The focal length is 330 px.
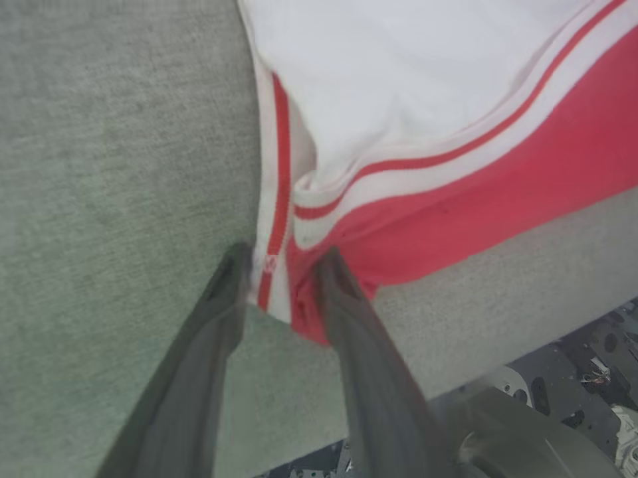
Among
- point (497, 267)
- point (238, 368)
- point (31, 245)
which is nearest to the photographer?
point (31, 245)

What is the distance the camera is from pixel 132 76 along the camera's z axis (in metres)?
0.088

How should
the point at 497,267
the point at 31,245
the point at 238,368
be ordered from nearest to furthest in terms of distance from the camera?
the point at 31,245 → the point at 238,368 → the point at 497,267

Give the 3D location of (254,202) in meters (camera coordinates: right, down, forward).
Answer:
(-0.021, -0.012, 0.103)

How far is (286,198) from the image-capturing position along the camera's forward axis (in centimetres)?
10.1

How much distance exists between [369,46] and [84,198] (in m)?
0.099

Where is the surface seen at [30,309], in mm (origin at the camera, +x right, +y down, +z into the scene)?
(-84, 21, 88)

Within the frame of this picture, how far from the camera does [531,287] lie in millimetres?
149

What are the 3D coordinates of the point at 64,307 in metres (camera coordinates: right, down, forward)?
(-0.075, 0.021, 0.091)

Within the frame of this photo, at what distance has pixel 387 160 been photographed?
4.19 inches

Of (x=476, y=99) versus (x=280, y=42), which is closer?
(x=280, y=42)

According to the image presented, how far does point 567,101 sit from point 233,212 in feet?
0.447

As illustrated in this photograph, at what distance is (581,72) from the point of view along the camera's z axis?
0.424ft

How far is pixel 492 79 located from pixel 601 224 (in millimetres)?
93

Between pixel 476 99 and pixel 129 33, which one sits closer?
pixel 129 33

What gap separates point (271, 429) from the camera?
125mm

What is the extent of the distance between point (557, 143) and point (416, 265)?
7.6 cm

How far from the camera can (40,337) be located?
0.090m

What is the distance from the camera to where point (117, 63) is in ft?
0.282

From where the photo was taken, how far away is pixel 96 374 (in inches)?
3.80

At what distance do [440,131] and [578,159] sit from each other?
0.075 metres

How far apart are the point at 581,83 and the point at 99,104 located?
0.175 metres
